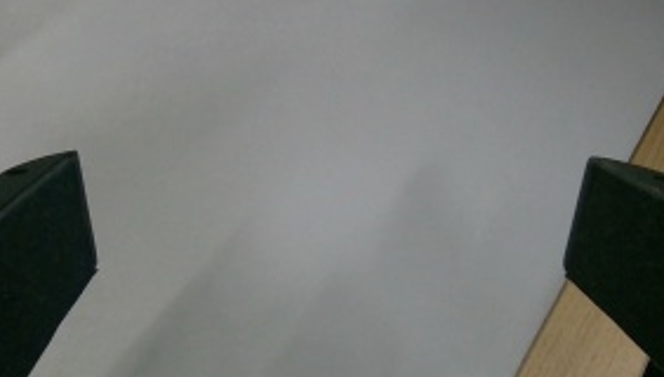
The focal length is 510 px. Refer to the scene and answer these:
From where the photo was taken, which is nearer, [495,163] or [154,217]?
[154,217]

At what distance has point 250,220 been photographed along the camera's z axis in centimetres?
14.1

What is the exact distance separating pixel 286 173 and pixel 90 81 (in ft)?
0.23

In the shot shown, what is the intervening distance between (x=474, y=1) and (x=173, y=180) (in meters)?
0.13

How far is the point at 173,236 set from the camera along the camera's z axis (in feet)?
0.45

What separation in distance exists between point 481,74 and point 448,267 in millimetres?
72

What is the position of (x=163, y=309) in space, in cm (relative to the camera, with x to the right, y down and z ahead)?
(-4.3, 3.1, 12.6)

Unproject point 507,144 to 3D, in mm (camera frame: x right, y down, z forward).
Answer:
(54, -14, 163)

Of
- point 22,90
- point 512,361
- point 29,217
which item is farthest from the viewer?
point 22,90

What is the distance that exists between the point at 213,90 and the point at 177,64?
0.053ft

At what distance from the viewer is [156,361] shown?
120 millimetres

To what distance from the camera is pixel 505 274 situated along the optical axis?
142mm

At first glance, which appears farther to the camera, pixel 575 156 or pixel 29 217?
pixel 575 156

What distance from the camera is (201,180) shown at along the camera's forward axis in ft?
0.47

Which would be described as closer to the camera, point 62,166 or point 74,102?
point 62,166

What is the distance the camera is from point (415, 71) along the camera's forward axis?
0.17m

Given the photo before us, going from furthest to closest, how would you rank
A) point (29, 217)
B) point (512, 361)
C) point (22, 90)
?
1. point (22, 90)
2. point (512, 361)
3. point (29, 217)

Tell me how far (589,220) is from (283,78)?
0.10 metres

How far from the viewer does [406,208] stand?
14.8 centimetres

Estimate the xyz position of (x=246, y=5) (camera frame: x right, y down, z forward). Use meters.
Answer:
(-0.031, -0.065, 0.179)

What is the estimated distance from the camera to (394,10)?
7.30 inches

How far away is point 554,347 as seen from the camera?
13.4 cm

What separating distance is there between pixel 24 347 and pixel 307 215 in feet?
0.28
